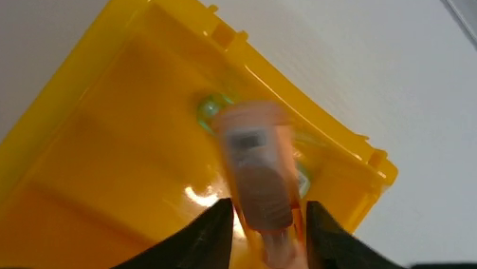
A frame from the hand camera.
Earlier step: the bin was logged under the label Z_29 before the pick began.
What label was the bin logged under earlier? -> The bin was logged under the label Z_29.
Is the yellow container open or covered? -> Open at the top
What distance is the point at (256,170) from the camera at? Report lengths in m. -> 0.129 m.
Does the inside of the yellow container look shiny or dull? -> Shiny, with bright reflections
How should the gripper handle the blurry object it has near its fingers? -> Keep a gentle but steady grip so it doesn't slip or get squashed.
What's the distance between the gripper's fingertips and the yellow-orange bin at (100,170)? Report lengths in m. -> 0.101 m.
